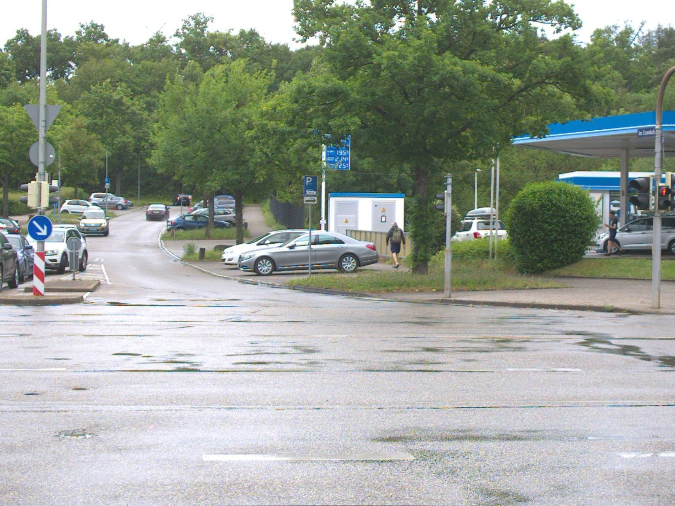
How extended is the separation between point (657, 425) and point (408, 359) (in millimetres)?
6457

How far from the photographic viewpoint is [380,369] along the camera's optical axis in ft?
57.0

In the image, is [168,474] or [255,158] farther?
[255,158]

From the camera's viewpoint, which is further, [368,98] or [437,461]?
[368,98]

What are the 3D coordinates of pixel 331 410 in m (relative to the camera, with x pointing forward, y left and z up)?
(13.33, 0.05, -1.44)

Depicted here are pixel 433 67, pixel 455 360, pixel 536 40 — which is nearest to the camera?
pixel 455 360

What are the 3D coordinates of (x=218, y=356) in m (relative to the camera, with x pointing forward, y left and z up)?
(18.92, 1.56, -1.35)

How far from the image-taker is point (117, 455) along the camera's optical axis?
10510 millimetres

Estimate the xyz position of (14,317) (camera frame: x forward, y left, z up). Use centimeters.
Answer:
(2774, 620, -123)

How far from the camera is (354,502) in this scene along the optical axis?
866 centimetres

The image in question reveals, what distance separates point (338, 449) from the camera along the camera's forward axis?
35.6 ft

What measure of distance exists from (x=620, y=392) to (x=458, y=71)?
73.9 feet

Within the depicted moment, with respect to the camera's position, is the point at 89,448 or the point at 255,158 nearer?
the point at 89,448

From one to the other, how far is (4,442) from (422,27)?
29.9 metres

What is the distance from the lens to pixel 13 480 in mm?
9342

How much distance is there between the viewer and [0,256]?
108 ft

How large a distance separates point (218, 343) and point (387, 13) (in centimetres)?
2258

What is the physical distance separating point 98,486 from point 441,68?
99.6ft

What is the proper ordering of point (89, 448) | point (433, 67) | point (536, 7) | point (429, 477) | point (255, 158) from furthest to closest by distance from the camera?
point (255, 158) → point (536, 7) → point (433, 67) → point (89, 448) → point (429, 477)

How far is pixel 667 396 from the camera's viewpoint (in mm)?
14790

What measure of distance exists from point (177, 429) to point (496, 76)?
88.0 ft

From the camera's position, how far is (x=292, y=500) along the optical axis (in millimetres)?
8841

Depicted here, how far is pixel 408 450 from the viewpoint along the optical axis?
10.8 meters
